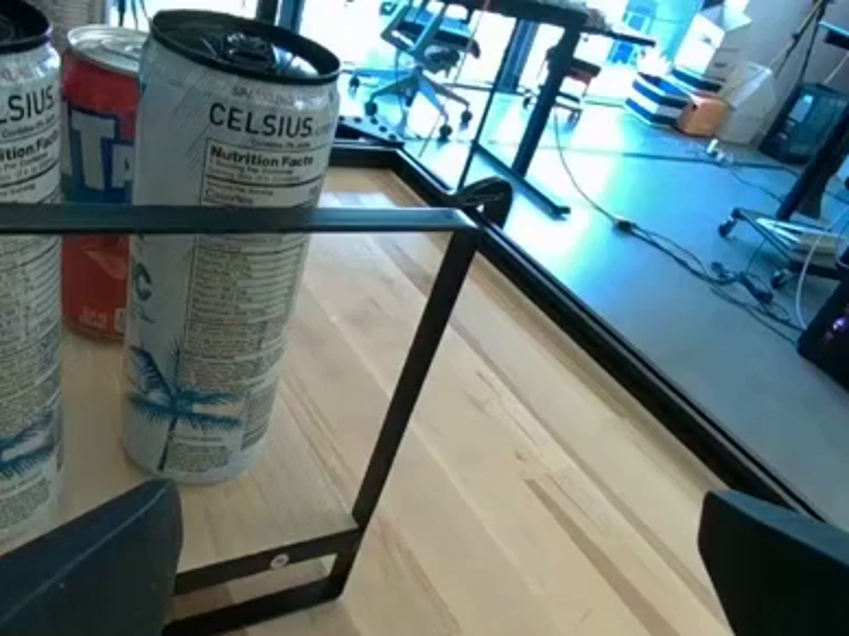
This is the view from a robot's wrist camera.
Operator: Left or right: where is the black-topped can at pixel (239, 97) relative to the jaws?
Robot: Left.
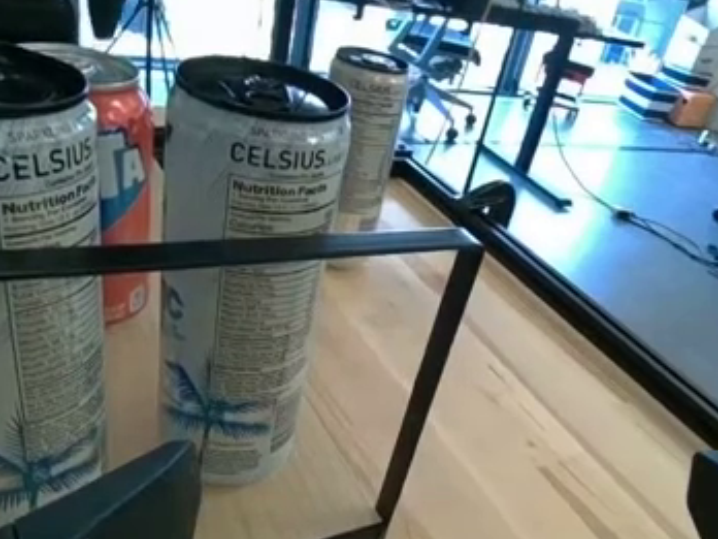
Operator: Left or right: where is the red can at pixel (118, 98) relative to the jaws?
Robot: Left.
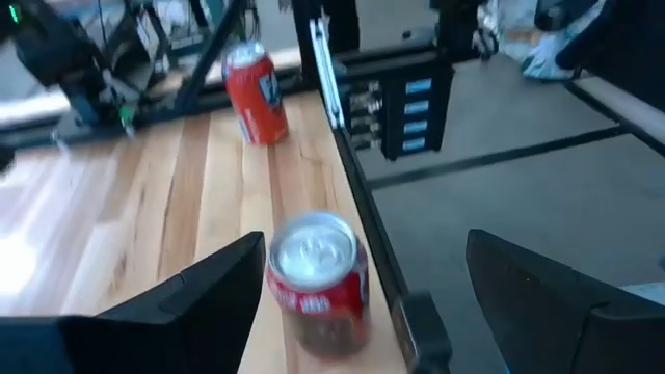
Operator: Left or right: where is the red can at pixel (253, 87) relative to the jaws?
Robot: Left.
